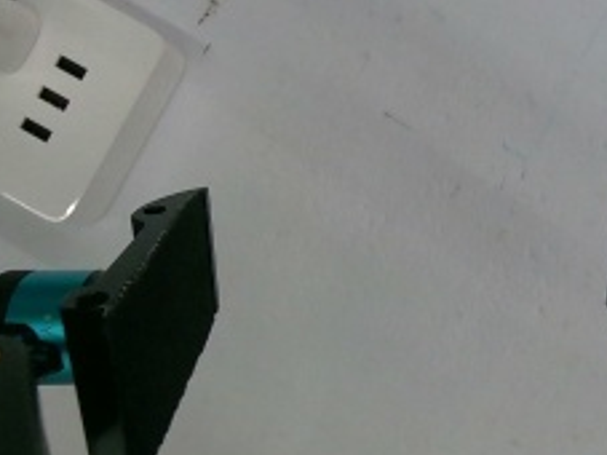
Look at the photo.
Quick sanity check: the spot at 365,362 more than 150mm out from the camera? Yes.
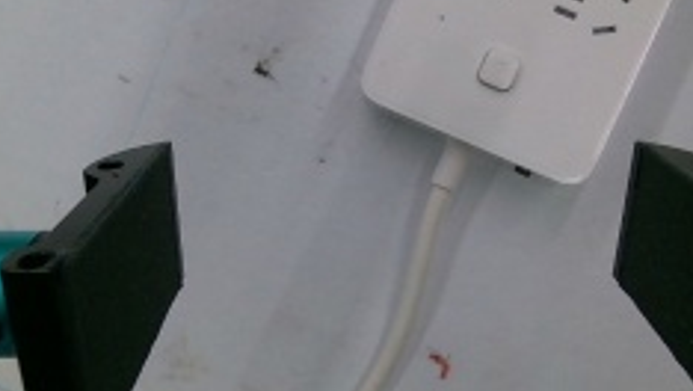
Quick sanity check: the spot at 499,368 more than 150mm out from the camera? Yes.
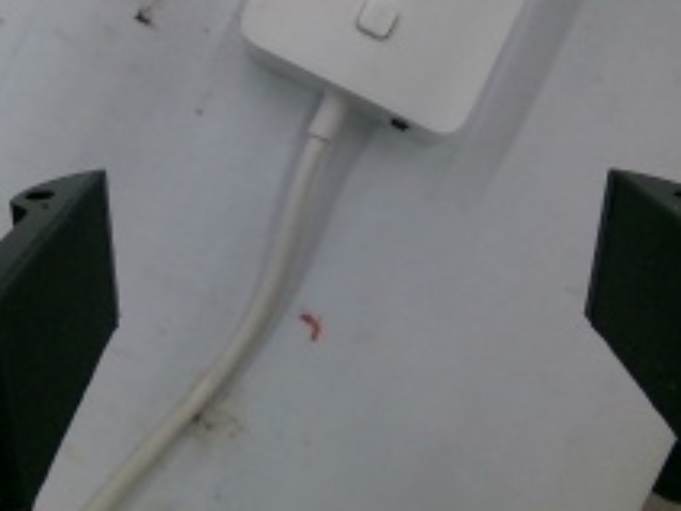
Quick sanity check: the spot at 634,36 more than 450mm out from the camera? No.
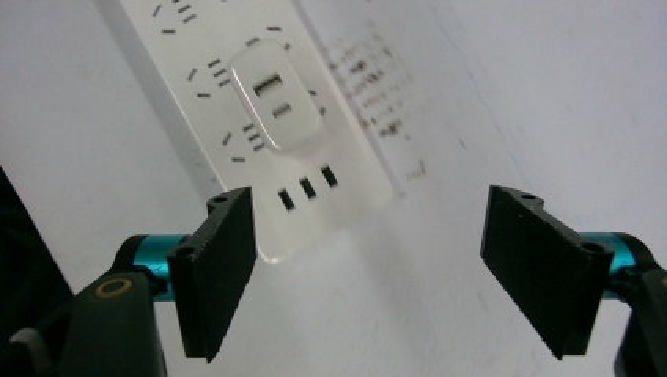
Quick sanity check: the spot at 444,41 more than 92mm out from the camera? Yes.
